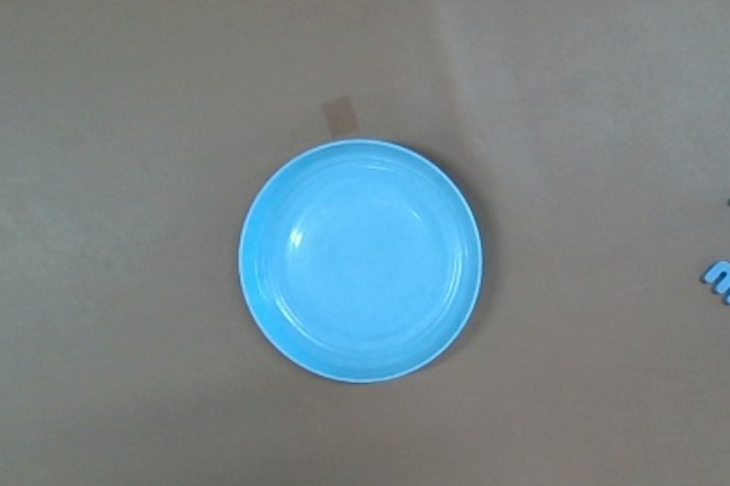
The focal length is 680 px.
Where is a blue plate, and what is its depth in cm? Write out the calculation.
Pixel: (358, 260)
Opposite edges: (274, 174), (447, 347)
Apparent span = sqrt((447 - 274)^2 + (347 - 174)^2) = 245 px
Real span: about 19.9 cm
Distance = focal length * real span / apparent span = 680 * 19.9 / 245 = 55.2 cm
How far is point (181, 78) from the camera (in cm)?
56.3
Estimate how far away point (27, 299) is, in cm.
57.7
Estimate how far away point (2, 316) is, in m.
0.578
